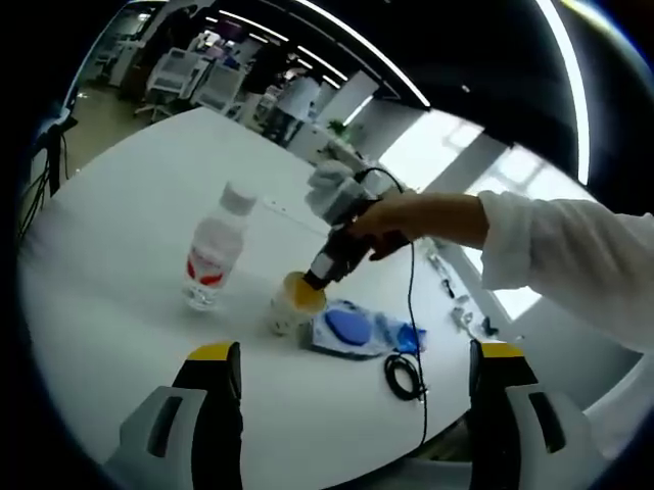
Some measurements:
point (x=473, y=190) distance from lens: 2.56 meters.
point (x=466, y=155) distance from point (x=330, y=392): 3.56 meters.
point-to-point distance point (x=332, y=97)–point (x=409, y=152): 2.62 meters.
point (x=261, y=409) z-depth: 0.19 meters.
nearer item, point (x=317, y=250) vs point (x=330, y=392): Point (x=330, y=392).
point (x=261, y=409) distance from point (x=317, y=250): 0.39 meters.
